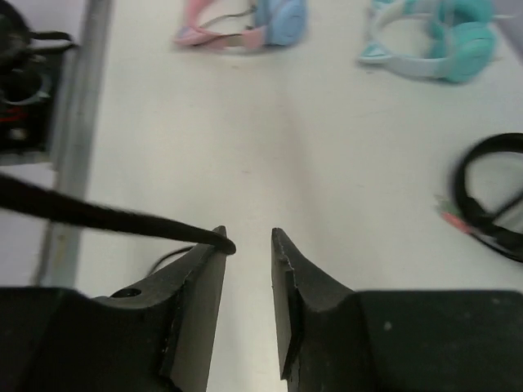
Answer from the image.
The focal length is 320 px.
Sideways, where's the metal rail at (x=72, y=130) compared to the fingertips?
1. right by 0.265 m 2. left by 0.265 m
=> 2.
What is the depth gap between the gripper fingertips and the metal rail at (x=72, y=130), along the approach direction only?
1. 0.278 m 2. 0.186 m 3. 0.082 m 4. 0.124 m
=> 1.
